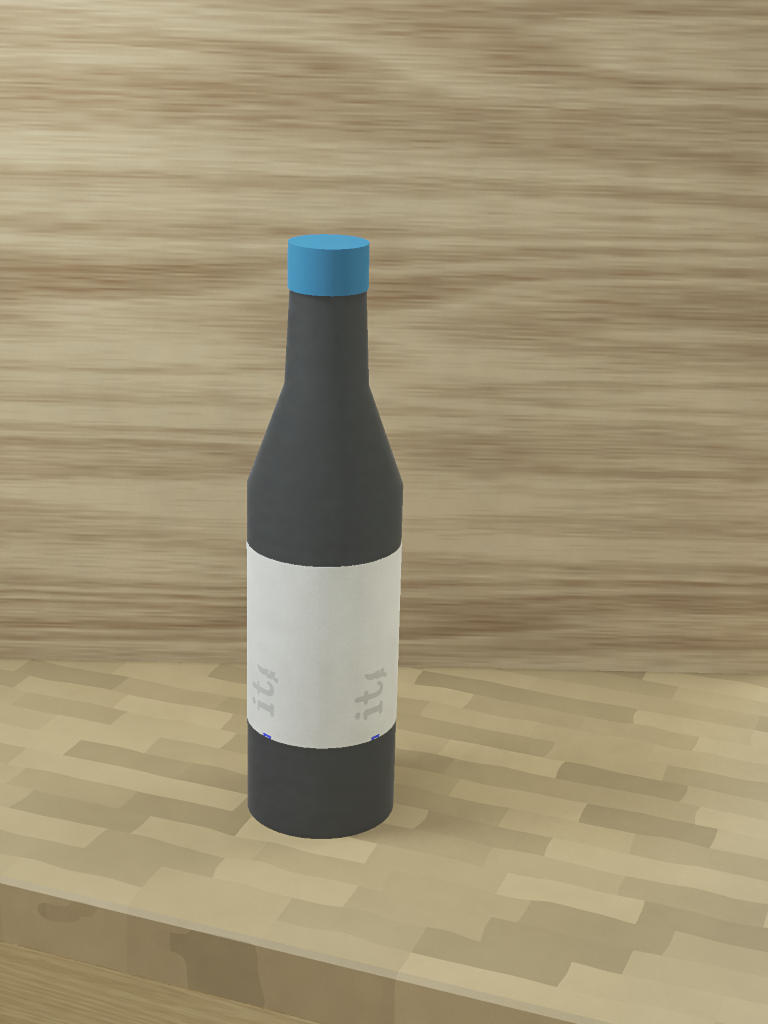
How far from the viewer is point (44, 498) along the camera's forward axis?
0.795 metres

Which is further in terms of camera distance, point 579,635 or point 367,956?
point 579,635

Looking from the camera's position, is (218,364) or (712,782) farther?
(218,364)

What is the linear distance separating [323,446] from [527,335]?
0.585ft

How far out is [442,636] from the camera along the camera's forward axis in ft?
2.690

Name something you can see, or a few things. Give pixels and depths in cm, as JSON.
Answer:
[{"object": "bottle", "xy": [323, 567], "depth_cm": 63.3}]

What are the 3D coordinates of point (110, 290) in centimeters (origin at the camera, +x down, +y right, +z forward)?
(-9.9, -12.2, 76.3)

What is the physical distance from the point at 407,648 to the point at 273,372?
0.151 meters

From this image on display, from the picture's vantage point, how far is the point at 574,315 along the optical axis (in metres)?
0.768

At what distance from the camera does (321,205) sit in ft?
2.463

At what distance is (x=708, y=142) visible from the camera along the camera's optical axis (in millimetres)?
743

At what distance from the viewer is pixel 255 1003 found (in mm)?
614

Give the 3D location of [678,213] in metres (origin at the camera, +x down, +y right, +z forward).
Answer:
(-0.132, 0.130, 0.753)

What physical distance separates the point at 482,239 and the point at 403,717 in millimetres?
218

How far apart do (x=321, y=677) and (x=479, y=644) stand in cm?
18.7

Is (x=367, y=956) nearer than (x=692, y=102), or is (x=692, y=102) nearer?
(x=367, y=956)

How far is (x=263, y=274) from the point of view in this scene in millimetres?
761

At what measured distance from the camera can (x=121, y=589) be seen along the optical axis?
31.92 inches
